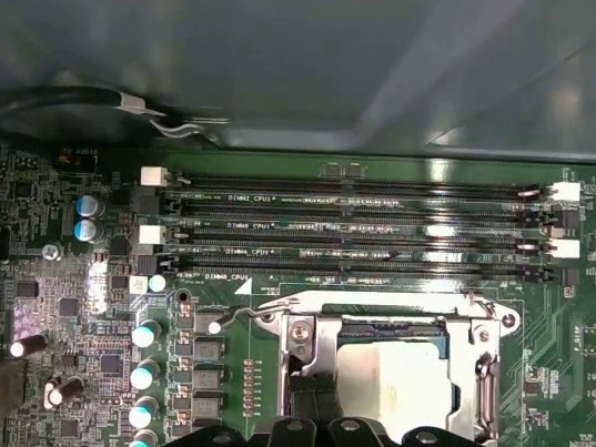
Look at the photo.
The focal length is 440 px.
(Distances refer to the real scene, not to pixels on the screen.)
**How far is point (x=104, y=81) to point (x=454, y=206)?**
5.1 inches

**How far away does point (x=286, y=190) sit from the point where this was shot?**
6.6 inches

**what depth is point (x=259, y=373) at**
6.6 inches

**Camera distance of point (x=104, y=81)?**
4.4 inches

